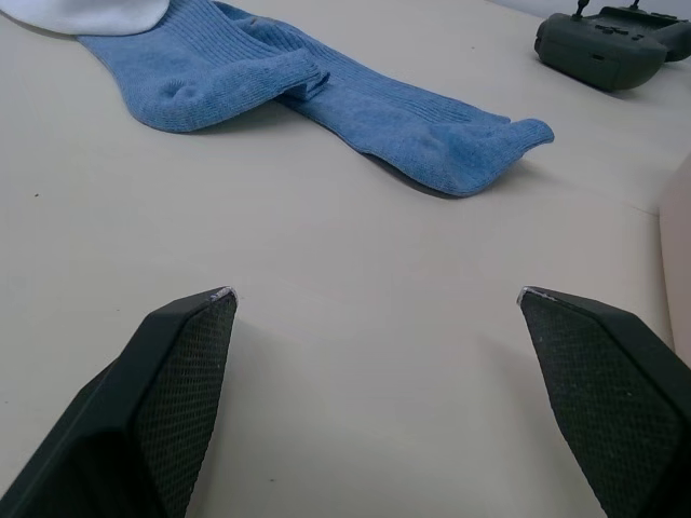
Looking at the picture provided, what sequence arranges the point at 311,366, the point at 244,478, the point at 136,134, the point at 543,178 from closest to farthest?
the point at 244,478, the point at 311,366, the point at 136,134, the point at 543,178

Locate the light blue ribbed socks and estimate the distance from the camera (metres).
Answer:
[313,92], 0.212 metres

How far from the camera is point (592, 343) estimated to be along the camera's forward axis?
0.073 m

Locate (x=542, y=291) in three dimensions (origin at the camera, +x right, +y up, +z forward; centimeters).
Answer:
(4.4, -0.8, 9.4)

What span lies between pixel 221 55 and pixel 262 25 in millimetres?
45

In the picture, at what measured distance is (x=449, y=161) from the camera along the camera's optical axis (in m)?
0.187

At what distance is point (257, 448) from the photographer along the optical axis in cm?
9.2

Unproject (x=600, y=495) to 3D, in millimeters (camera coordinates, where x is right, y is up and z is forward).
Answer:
(44, -41, 71)

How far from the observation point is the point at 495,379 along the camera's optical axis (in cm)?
11.3

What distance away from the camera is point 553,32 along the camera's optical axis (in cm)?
33.9

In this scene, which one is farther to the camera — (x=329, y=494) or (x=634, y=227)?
(x=634, y=227)

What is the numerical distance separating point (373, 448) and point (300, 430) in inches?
0.69

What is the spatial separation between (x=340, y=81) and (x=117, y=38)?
0.125 m

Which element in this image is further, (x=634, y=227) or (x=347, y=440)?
(x=634, y=227)

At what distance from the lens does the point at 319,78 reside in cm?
19.7

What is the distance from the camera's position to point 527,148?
0.188 metres

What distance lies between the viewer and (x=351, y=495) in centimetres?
9.0

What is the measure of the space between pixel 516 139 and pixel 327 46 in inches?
5.62
